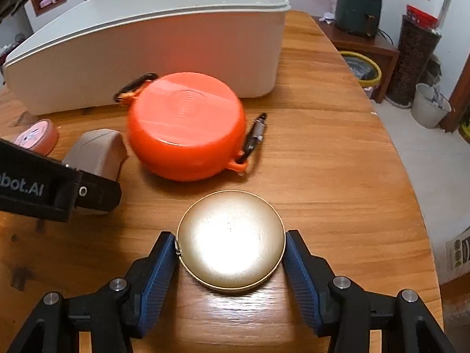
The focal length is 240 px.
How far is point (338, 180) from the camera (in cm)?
14.9
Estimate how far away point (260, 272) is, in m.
0.10
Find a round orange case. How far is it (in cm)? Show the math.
Position in the image: (186, 120)
Edges: (128, 127), (245, 125)
Apparent span = √((245 − 128)² + (127 − 125)²) = 117 px
Physical span ≈ 6.8 cm
Distance = focal length × physical span / apparent span = 240 × 6.8 / 117 = 13.9 cm
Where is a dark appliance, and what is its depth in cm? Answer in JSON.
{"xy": [358, 10], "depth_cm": 85.3}
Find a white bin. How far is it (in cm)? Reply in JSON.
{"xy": [219, 24], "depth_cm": 13.8}
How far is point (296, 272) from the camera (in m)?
0.09
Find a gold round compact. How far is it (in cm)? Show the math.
Position in the image: (230, 235)
Edges: (194, 277), (268, 203)
Apparent span = √((268 − 194)² + (277 − 203)²) = 105 px
Physical span ≈ 5.1 cm
Distance = focal length × physical span / apparent span = 240 × 5.1 / 105 = 11.7 cm
